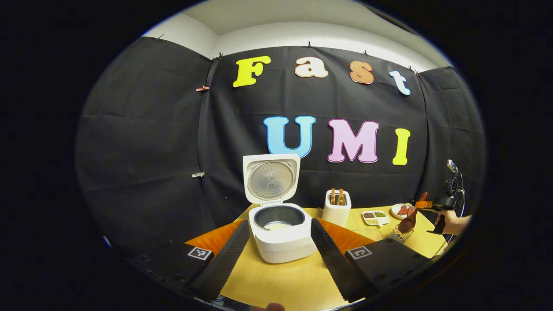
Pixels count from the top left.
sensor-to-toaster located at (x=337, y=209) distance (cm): 54
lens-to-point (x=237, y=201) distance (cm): 101
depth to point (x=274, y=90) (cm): 82
